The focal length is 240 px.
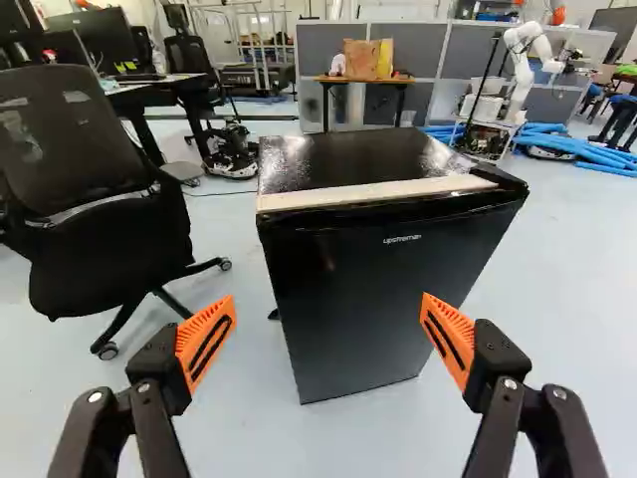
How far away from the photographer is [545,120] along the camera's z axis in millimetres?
2903

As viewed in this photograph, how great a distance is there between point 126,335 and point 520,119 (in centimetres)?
337.8

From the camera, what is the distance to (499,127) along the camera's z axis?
2.250 m

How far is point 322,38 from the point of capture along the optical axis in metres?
2.446

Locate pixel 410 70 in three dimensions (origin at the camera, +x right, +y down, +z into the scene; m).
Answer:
(0.928, -2.008, 2.637)

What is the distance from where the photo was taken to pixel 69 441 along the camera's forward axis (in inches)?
3.16

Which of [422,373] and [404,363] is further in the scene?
[422,373]

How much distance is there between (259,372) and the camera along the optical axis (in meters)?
0.946

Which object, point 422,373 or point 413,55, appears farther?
point 413,55

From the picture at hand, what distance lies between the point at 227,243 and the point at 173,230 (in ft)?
2.484

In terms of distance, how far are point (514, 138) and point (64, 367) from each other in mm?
3931

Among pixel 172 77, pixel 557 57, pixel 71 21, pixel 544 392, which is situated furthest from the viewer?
pixel 557 57

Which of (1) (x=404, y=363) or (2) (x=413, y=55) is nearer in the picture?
(1) (x=404, y=363)

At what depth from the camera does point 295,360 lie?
1.987 feet

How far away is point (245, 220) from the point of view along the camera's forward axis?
1.769 metres

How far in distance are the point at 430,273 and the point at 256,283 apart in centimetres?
102.3

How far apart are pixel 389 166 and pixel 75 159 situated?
927 mm

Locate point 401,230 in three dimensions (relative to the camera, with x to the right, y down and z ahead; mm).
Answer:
(120, -30, 386)

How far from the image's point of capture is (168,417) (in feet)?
0.300

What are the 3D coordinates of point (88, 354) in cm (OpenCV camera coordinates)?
(-104.5, 45.8, 100.5)

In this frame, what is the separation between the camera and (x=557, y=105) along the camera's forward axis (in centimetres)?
276.9

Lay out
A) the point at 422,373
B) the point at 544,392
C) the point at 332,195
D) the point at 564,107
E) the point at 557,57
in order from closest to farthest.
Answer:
the point at 544,392 < the point at 332,195 < the point at 422,373 < the point at 557,57 < the point at 564,107

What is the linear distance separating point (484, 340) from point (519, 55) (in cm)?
283.2
